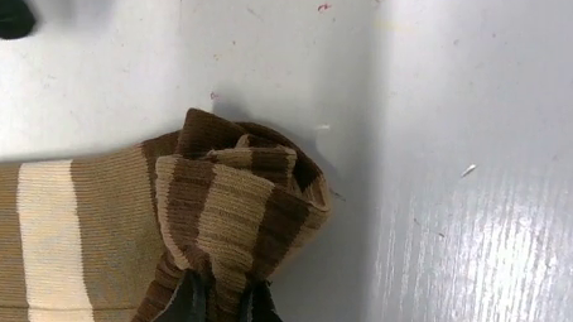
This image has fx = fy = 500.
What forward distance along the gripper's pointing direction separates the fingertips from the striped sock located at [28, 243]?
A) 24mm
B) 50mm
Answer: A) 24mm
